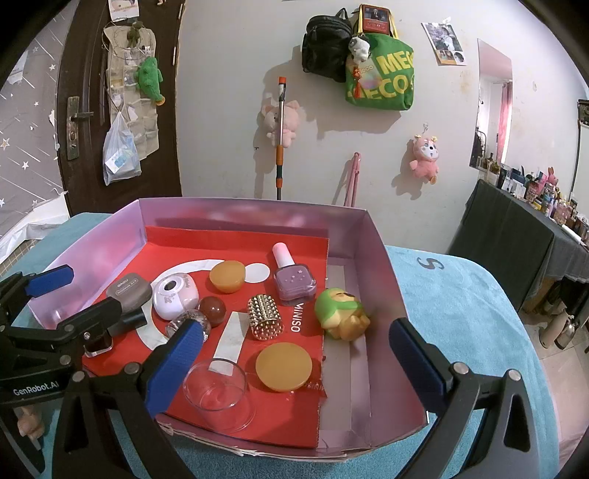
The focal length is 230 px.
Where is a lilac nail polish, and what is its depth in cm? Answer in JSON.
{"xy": [293, 282], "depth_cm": 20.5}
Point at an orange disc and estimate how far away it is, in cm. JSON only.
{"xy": [284, 367], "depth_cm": 13.6}
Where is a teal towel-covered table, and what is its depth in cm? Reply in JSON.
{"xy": [460, 295], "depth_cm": 22.3}
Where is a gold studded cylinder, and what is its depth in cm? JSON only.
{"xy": [265, 317], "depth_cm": 16.6}
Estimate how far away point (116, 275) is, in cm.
22.3
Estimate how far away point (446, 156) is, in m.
0.946
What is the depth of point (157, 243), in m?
0.279
